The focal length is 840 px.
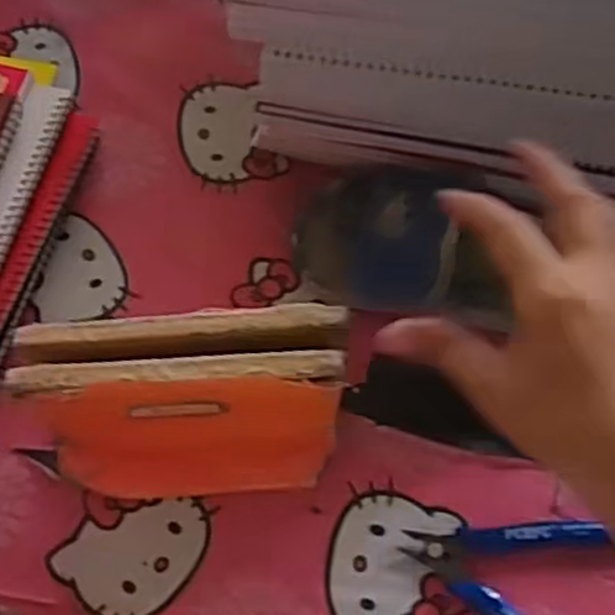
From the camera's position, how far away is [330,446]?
1.556 ft

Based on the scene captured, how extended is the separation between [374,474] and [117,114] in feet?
0.96

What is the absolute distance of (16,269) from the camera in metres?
0.49

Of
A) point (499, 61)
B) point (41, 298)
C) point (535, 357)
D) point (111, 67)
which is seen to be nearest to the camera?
point (535, 357)

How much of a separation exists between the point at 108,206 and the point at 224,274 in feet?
0.30

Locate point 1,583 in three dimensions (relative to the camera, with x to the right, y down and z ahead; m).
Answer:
(-0.167, 0.149, 0.449)

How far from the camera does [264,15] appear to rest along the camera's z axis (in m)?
0.43

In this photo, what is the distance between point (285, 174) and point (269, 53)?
0.11 meters

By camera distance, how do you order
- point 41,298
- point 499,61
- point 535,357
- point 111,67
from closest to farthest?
point 535,357
point 499,61
point 41,298
point 111,67

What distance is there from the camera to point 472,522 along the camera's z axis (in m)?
0.47

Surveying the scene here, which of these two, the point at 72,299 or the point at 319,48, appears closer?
the point at 319,48

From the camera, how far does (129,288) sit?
515 mm

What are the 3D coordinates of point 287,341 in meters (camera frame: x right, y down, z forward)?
(-0.011, 0.015, 0.391)

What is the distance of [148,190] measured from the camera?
540mm

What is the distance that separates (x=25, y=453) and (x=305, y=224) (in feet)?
0.70

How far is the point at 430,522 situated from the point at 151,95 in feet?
1.09

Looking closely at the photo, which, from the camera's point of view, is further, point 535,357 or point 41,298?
point 41,298

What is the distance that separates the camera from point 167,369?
0.38 metres

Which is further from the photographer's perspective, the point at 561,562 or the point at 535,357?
the point at 561,562

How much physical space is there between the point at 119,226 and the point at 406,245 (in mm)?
184

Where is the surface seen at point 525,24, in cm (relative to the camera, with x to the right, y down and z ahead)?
(11.0, -14.5, 42.9)

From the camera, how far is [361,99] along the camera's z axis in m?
0.47

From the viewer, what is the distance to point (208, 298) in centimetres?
51.4
